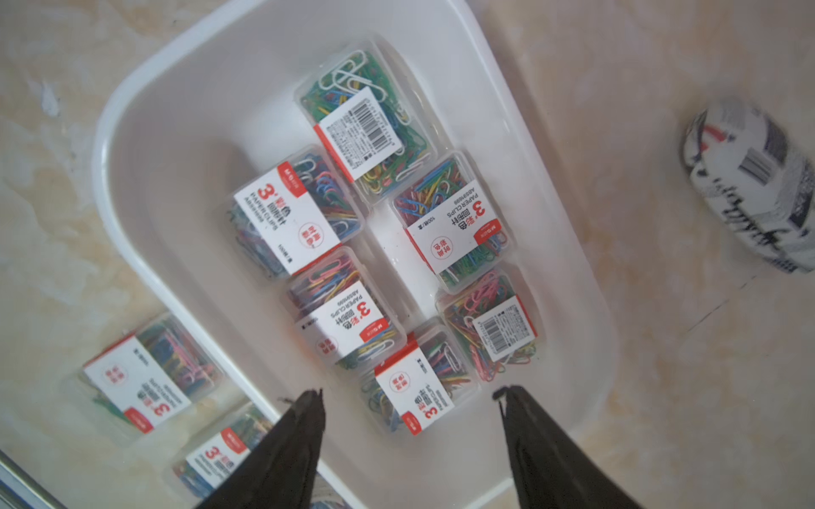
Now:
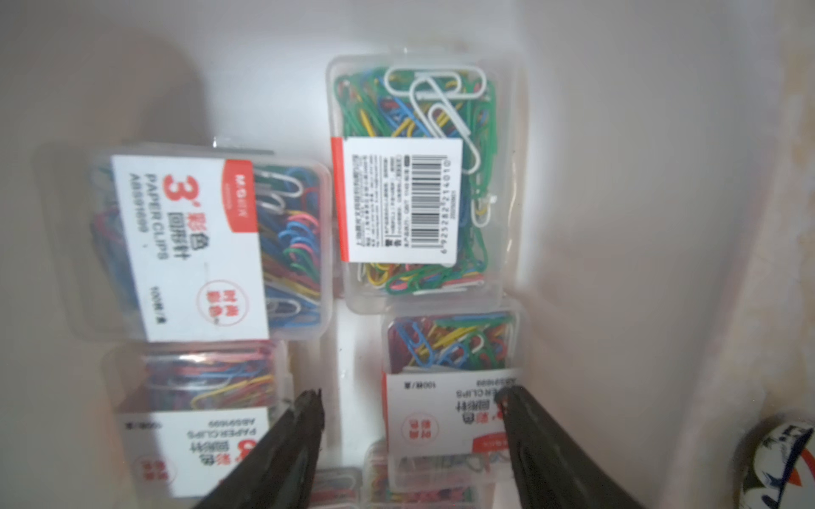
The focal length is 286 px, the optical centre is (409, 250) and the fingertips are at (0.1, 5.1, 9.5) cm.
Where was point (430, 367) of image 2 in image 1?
[427, 212]
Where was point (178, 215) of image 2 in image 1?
[271, 204]
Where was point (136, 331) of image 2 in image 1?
[282, 272]
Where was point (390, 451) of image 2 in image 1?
[434, 271]
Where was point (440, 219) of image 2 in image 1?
[381, 129]
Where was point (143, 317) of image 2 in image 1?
[281, 263]
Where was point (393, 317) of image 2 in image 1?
[393, 199]
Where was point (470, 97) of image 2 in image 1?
[361, 65]
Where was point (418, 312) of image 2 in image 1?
[403, 188]
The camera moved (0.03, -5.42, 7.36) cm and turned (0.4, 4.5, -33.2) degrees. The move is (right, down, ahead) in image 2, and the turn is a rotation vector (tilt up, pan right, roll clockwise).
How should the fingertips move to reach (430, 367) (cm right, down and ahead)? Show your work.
In image 1: (427, 212)
Lens distortion: small
Corrected for the turn = (427, 212) rotated by (-0.4, -4.5, 33.2) degrees = (423, 224)
Parallax in y = 224 - 367 = -143 px
Pixels from centre = 224 - 250 = -26 px
Depth = (focal length * move down - pixels from centre * move ahead) / parallax = (286 * (-5.42) - (-26) * 7.36) / (-143) = (-1550.12 - (-191.36)) / (-143) = -1358.76 / (-143) = 9.5 cm
Right of the camera ≈ 0.7 cm
Down from the camera ≈ 3.6 cm
Offset = (right, down, depth) - fingertips = (0.7, 3.6, 9.5) - (0.1, 5.1, 9.5) = (0.6, -1.5, 0.0) cm
Between the fingers? maybe
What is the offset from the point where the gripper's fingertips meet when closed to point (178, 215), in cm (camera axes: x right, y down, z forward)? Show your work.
In image 1: (271, 204)
Lens distortion: small
Corrected for the turn = (271, 204) rotated by (-0.4, -4.5, 33.2) degrees = (293, 127)
Parallax in x = 293 - 178 = 115 px
Pixels from centre = 293 - 409 = -116 px
Depth = (focal length * move right - pixels from centre * move ahead) / parallax = (286 * 0.03 - (-116) * 7.36) / 115 = (8.58 - (-853.76)) / 115 = 862.34 / 115 = 7.5 cm
Right of the camera = (x - centre x) * depth / focal length = (178 - 409) * 7.5 / 286 = -6.1 cm
Down from the camera = (y - centre y) * depth / focal length = (215 - 250) * 7.5 / 286 = -0.9 cm
Offset = (right, down, depth) - fingertips = (-6.1, -0.9, 7.5) - (0.1, 5.1, 9.5) = (-6.2, -6.0, -2.0) cm
Between the fingers? no
